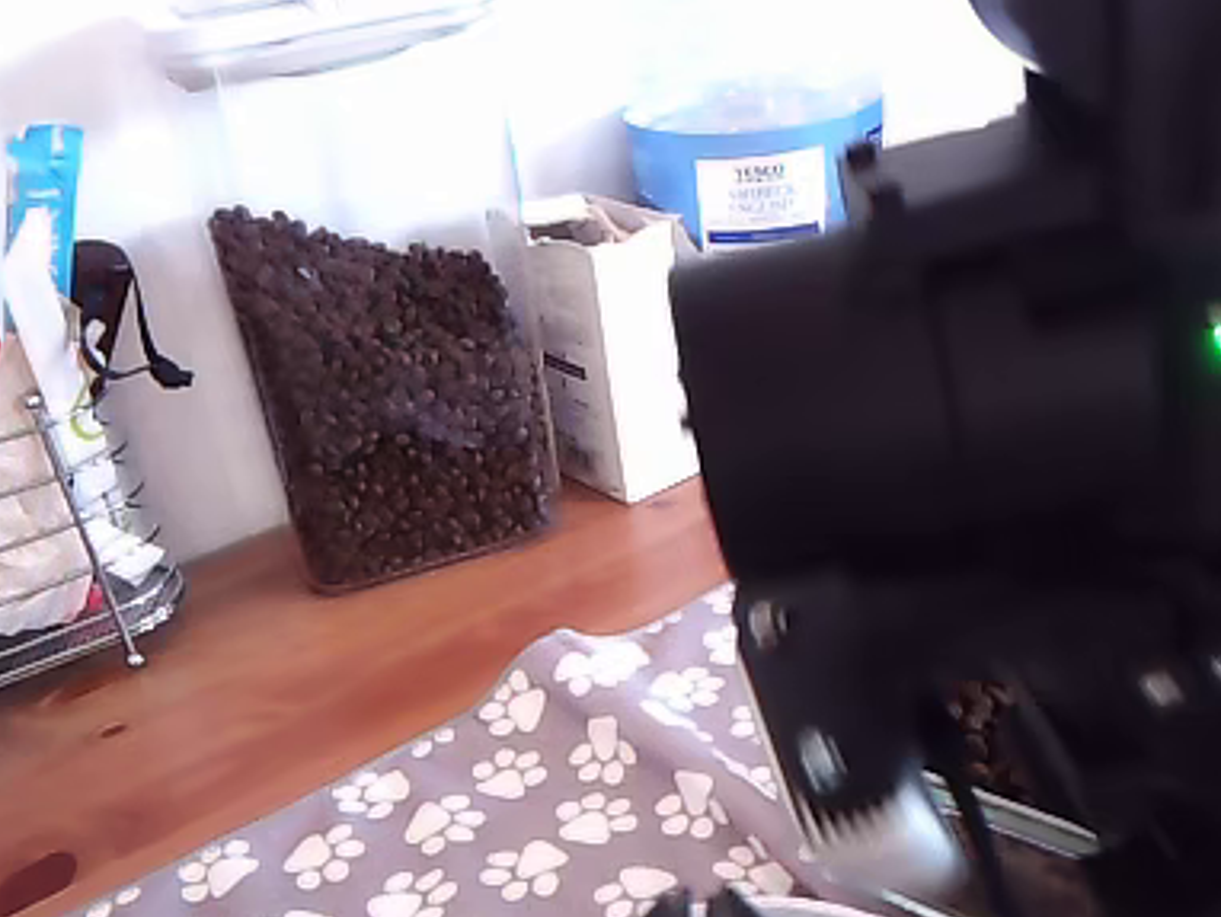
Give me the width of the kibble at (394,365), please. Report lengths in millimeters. roughly 132 mm
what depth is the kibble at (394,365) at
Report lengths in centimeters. roughly 70.8 cm
